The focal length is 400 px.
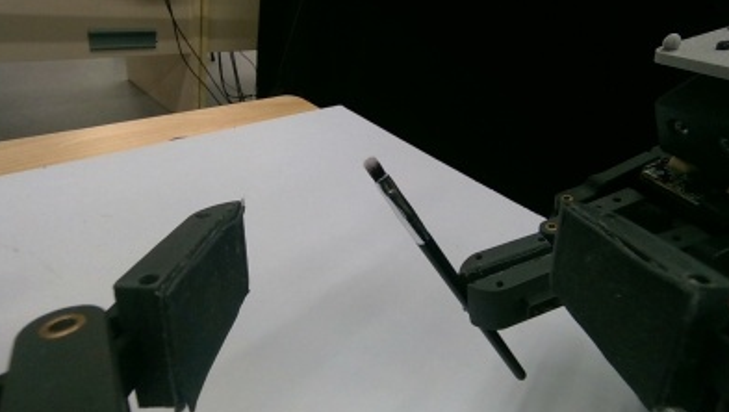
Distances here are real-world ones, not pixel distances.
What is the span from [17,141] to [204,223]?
46.0 centimetres

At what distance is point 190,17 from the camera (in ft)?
4.725

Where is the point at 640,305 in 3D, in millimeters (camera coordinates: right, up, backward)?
(49, -17, -71)

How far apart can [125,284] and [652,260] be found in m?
0.088

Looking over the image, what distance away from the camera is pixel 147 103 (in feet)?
5.793

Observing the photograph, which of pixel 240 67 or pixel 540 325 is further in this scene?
pixel 240 67

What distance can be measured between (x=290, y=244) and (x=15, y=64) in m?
2.166

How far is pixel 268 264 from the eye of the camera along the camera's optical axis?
1.064 ft

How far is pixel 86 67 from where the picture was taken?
1900 mm

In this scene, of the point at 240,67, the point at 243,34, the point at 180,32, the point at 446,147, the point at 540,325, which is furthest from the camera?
the point at 240,67

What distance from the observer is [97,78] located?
183.3cm

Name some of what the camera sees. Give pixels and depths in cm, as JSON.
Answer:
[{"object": "brush", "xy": [420, 238], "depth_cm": 14.2}]

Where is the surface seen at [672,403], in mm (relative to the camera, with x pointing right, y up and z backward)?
(51, -33, -67)

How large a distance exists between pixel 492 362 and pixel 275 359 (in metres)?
0.157

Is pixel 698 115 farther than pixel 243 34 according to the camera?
No

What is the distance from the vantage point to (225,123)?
1.775ft

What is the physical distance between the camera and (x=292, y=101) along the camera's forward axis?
0.660 metres

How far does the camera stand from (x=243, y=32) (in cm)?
164.9
